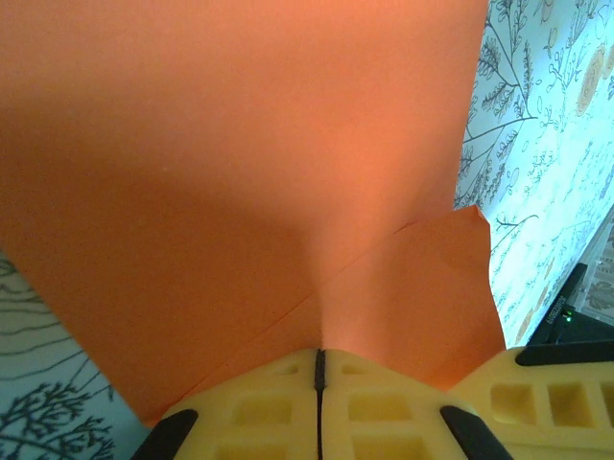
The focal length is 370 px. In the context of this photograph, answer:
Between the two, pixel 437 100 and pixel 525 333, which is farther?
pixel 525 333

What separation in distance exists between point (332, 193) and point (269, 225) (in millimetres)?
17

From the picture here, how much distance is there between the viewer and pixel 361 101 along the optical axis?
7.5cm

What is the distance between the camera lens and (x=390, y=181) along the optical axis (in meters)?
0.09

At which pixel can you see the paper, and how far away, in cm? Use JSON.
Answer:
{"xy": [240, 172], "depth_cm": 6.0}

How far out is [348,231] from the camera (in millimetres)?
86

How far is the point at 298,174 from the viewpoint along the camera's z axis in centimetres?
6.9

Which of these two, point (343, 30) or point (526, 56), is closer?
point (343, 30)

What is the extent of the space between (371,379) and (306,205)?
3.6 cm

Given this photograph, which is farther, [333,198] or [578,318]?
[578,318]

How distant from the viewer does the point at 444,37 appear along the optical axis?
0.09 meters

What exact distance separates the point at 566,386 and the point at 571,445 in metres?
0.01

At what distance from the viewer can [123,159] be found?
0.05 meters

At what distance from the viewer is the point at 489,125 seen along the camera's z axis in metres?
0.13

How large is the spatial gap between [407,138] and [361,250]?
0.03 meters

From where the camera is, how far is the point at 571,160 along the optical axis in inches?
9.27

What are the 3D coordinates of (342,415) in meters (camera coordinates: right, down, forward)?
(0.005, 0.030, 0.061)

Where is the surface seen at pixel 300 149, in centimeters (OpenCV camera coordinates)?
(-0.2, -1.5, 6.8)
